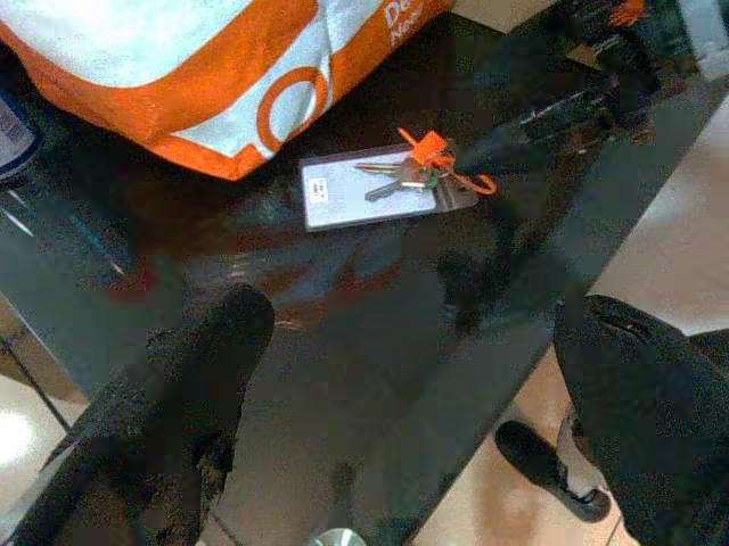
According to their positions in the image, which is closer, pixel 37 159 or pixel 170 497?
pixel 170 497

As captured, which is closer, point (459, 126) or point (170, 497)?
point (170, 497)

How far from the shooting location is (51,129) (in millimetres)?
355

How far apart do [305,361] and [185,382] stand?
19.9 centimetres

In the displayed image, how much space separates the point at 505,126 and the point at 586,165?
11.0cm

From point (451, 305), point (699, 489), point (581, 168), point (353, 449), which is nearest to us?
point (699, 489)

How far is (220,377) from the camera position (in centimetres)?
7.6

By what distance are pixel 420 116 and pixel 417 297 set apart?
5.78 inches

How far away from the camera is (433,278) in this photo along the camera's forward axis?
0.920 ft

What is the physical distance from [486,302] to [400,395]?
0.245 feet

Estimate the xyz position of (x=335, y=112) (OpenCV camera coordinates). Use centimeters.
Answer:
(-2.4, -12.2, 34.9)

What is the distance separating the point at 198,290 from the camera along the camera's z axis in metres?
0.29

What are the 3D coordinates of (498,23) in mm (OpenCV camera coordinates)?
(111, -213, 392)

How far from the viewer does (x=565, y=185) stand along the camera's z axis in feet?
0.99

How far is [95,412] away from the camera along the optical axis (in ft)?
0.20

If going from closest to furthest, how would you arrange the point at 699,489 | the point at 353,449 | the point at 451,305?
the point at 699,489, the point at 353,449, the point at 451,305

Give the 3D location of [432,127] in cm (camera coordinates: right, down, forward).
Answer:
(4.7, -10.6, 33.6)

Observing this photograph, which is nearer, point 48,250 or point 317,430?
point 317,430

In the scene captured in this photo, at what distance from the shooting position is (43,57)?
0.23m

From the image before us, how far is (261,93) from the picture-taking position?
28.0cm

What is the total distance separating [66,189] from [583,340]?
1.174 ft

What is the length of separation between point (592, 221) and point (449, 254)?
93 millimetres

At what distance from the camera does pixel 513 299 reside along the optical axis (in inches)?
10.68
